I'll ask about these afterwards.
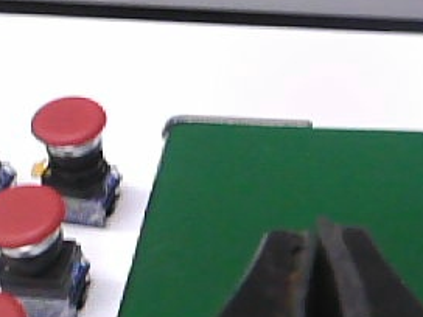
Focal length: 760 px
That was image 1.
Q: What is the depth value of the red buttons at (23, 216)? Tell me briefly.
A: About 37.3cm.
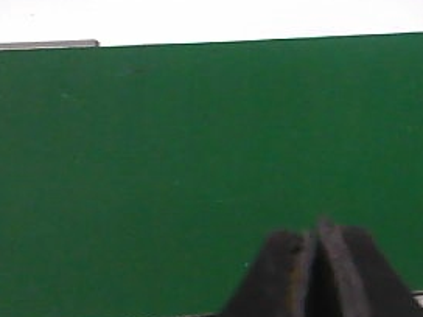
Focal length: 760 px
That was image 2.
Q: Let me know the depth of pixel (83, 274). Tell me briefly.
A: Its depth is about 29.6cm.
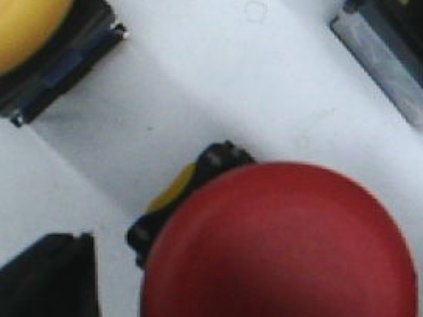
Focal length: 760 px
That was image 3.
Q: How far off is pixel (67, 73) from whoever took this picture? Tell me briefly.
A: Looks like 15.4cm.
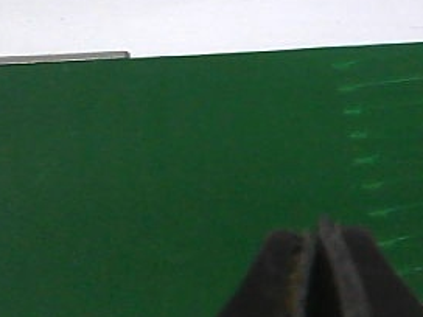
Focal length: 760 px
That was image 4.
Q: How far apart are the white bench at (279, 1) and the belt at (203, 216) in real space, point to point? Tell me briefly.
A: Close to 24.0cm.
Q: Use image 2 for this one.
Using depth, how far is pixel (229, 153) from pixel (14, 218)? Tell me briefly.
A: ~8.9cm
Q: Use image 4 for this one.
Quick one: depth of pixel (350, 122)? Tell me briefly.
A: Around 35.2cm.
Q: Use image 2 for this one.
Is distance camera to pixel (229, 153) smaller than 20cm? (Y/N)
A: N
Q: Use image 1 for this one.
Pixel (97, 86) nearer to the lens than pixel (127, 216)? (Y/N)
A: N
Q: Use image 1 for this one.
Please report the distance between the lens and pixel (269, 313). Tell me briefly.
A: I'd say 8.6cm.
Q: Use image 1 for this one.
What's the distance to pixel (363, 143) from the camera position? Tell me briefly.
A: Around 39.9cm.
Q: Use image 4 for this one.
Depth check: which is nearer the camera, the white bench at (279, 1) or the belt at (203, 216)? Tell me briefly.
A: It looks like the belt is nearer.
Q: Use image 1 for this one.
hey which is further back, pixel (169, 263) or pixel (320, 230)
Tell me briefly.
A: That would be pixel (169, 263).
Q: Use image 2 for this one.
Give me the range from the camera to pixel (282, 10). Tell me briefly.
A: That's 50.8cm.
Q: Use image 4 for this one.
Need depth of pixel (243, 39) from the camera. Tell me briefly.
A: It's about 49.3cm away.
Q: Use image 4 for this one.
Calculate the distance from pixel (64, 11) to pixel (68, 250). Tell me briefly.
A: ~24.2cm
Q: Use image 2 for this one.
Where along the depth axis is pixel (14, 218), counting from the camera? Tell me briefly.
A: Pixel (14, 218) sits about 31.4cm away.
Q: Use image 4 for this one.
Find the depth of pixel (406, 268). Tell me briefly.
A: I'd estimate 30.1cm.
